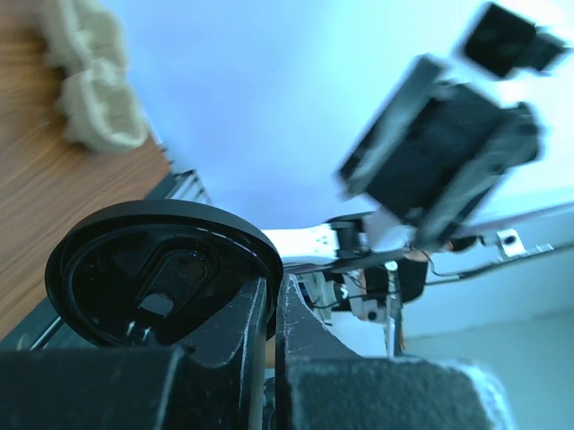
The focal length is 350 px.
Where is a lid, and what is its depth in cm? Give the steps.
Position in the image: (138, 275)
Edges: (45, 275), (281, 268)
Apparent size = √((281 - 45)² + (275 - 268)²) = 236 px
True size ≈ 8.8 cm
Depth = focal length · true size / apparent size = 350 · 8.8 / 236 = 13.1 cm
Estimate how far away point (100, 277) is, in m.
0.136
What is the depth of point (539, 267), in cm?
248.5
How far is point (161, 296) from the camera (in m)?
0.143
